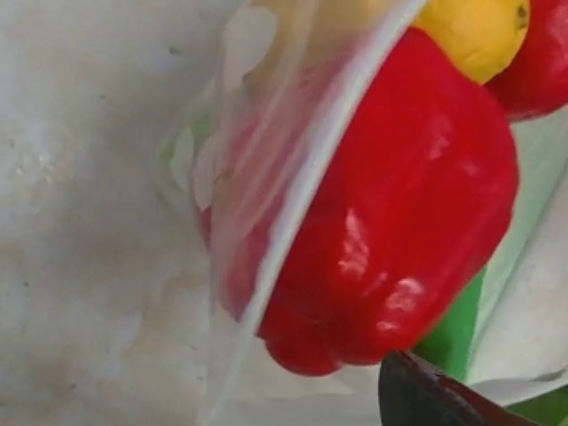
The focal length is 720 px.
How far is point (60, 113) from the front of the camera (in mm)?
317

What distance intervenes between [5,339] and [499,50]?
0.710 feet

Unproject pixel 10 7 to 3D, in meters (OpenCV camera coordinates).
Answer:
(-0.122, -0.092, 0.312)

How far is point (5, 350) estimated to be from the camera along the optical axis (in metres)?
0.288

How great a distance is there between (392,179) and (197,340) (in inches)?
7.50

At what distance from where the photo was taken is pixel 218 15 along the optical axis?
36.6cm

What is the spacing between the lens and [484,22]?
0.218 metres

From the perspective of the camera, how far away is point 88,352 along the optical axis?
30.6 cm

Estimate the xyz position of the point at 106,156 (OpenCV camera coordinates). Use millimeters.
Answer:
(-82, -26, 325)

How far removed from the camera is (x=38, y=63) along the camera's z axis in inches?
12.40

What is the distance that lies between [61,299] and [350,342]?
18.2 cm

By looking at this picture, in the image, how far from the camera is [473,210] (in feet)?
0.582

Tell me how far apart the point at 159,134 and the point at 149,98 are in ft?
0.058

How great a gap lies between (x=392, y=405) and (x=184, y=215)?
214 mm

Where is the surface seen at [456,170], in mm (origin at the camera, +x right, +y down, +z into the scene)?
(40, -9, 177)

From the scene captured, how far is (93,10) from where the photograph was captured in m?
0.332

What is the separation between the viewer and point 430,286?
0.168 meters

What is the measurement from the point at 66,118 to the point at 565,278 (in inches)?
12.33
